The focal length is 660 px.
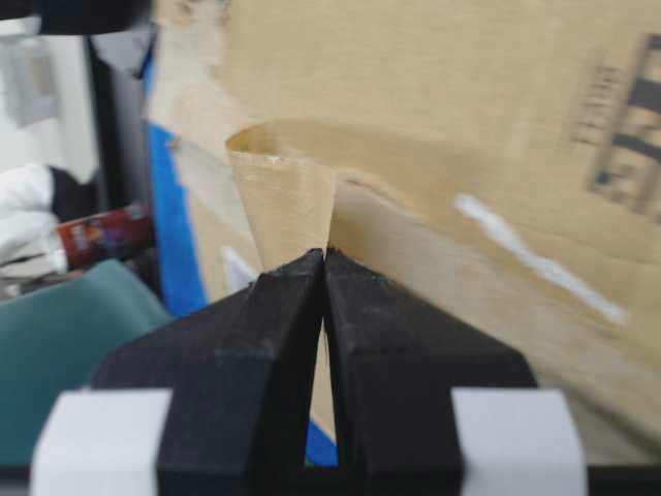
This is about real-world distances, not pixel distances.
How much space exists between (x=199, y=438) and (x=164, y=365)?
0.038 ft

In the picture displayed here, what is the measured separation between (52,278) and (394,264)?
2064 mm

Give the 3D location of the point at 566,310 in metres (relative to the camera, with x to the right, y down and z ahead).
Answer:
(0.042, 0.011, 0.112)

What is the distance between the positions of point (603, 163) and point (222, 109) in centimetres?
13.1

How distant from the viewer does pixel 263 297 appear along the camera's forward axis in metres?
0.102

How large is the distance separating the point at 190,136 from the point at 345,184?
0.076 m

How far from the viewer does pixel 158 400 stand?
0.066 meters

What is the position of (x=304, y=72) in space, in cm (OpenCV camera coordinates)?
(-0.4, -4.3, 16.4)

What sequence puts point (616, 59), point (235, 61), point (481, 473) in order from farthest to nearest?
point (235, 61)
point (616, 59)
point (481, 473)

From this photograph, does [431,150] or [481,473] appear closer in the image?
[481,473]

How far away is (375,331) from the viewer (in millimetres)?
85

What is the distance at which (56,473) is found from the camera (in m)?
0.060

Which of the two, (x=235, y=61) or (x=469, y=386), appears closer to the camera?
(x=469, y=386)

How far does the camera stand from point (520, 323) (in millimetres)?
121

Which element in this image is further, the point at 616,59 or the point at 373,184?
the point at 373,184

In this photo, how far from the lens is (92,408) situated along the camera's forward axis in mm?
65

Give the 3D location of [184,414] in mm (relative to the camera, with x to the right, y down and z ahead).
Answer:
(-13, 17, 65)

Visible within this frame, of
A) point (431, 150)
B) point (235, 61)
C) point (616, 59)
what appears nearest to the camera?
point (616, 59)

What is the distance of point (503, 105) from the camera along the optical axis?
113 mm

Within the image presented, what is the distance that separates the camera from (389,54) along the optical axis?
0.136 meters

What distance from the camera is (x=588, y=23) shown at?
0.315 feet

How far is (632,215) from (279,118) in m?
0.103

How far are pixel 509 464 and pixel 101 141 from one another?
2.034ft
